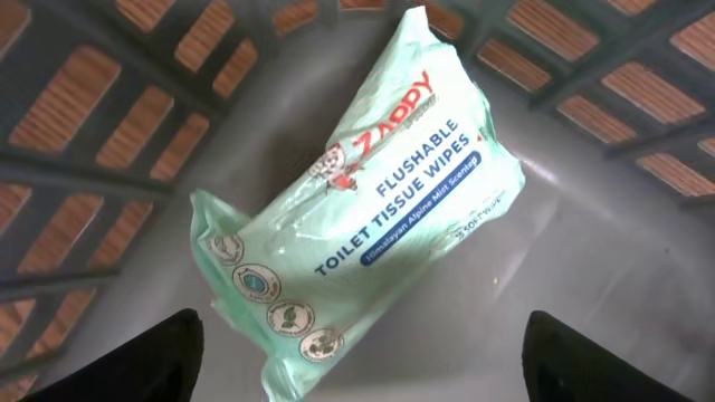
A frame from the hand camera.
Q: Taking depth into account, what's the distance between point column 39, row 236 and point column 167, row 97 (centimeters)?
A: The segment joining point column 39, row 236 and point column 167, row 97 has a length of 5.2 cm.
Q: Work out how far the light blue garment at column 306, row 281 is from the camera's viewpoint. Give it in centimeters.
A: I'd need a view that shows the light blue garment, and this one doesn't.
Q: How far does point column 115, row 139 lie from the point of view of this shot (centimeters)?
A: Point column 115, row 139 sits 10.3 cm from the camera.
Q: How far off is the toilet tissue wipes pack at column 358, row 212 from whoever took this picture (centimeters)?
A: Seen from the camera, the toilet tissue wipes pack at column 358, row 212 lies at a depth of 10.5 cm.
